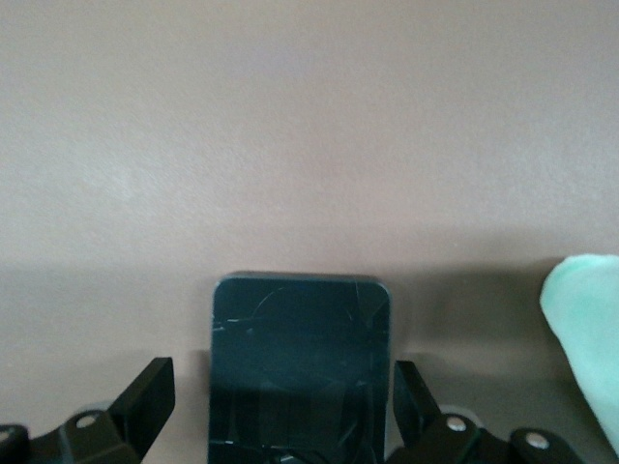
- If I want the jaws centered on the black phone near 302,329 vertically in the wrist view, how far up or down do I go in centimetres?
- Roughly 2.1 centimeters up.
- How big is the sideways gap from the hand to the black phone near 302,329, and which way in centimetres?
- That's 0.7 centimeters right.
